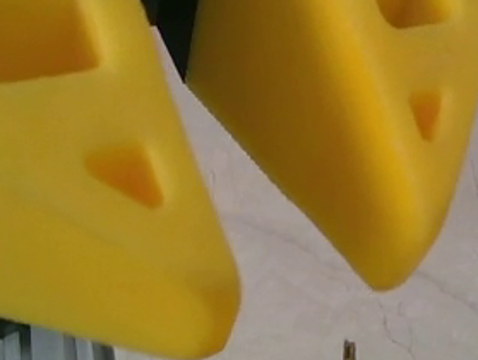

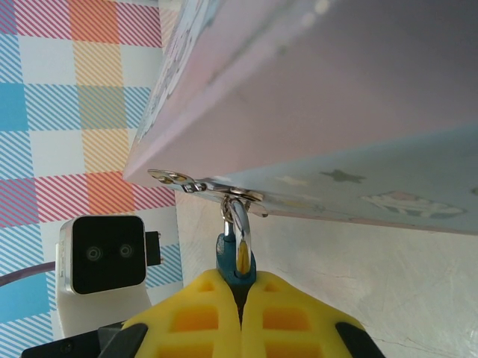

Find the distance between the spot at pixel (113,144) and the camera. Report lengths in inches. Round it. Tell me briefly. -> 24 inches, roughly.
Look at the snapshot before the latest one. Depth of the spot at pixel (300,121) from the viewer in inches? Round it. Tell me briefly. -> Roughly 3 inches.
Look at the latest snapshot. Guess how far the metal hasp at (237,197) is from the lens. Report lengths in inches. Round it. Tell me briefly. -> Roughly 4 inches from the viewpoint.
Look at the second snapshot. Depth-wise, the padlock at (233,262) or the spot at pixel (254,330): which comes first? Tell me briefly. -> Should be the spot at pixel (254,330).
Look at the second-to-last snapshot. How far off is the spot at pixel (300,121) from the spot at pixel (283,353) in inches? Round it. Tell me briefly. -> roughly 11 inches
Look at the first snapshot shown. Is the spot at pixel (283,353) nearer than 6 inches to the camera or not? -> No
